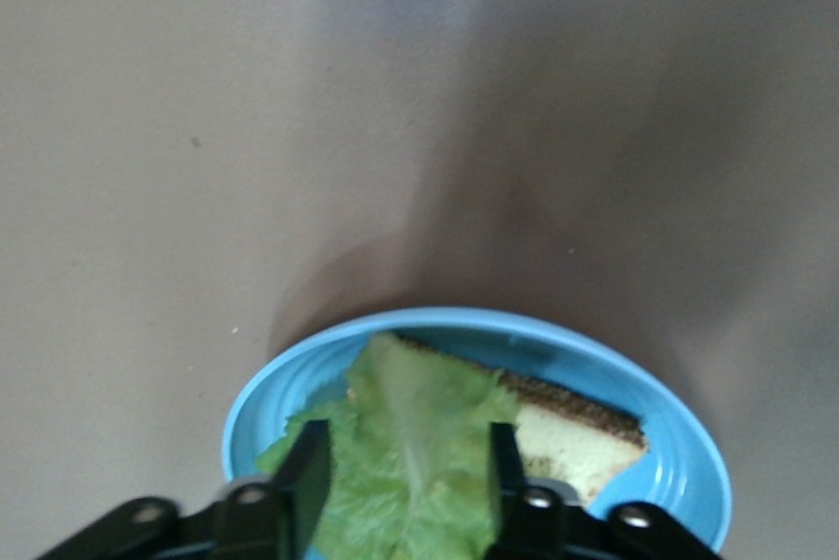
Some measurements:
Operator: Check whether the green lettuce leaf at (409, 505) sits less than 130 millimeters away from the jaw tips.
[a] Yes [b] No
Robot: a
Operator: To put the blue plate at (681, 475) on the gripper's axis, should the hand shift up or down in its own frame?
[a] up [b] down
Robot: b
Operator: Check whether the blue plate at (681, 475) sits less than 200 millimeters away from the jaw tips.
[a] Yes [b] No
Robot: a
